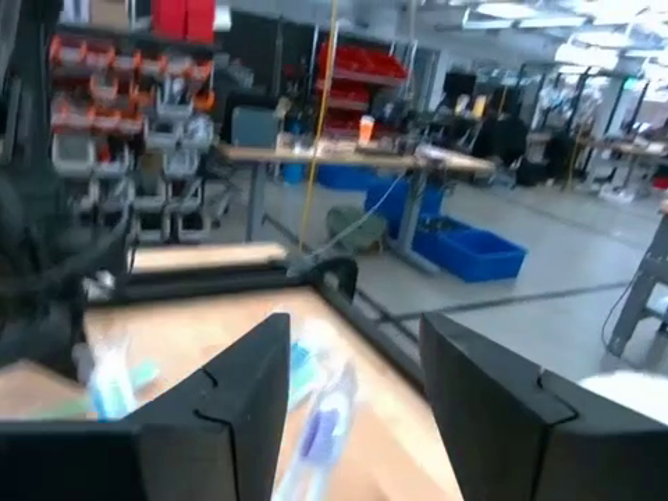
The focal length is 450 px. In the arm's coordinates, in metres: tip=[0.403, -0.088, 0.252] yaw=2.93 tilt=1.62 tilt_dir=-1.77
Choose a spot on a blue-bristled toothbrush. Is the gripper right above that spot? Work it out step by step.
Blue-bristled toothbrush: at (326, 430)
Where the gripper would land: below the image
Error right in the image ≈ 0.008 m
Error up in the image ≈ 0.087 m
Image right, in the arm's axes = (cos(yaw), sin(yaw)) = (cos(2.93), sin(2.93)) = (-0.978, 0.210)
Image up, in the arm's axes = (-sin(yaw), cos(yaw)) = (-0.210, -0.978)
Move = error right × image right + error up × image up = 0.008 × (-0.978, 0.210) + 0.087 × (-0.210, -0.978) = (-0.026, -0.083) m
Target = tip + move = (0.403, -0.088) + (-0.026, -0.083) = (0.377, -0.171) m
Distance to move = √((-0.026)² + (-0.083)²) = 0.087 m
Lined up (within 0.02 m)? 0.087 ≥ 0.02, so no
